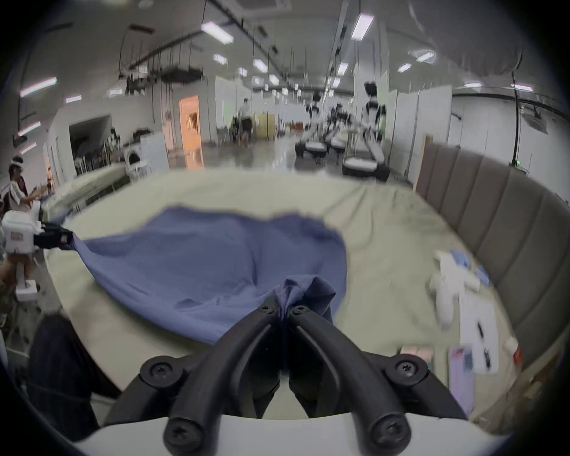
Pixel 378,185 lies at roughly 906mm from the camera.
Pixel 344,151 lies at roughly 4490mm from the camera.
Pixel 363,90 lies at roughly 4100mm from the camera.
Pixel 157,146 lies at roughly 2211mm from the camera.
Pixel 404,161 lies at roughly 2776mm from the camera.
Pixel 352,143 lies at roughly 3865mm from the camera.
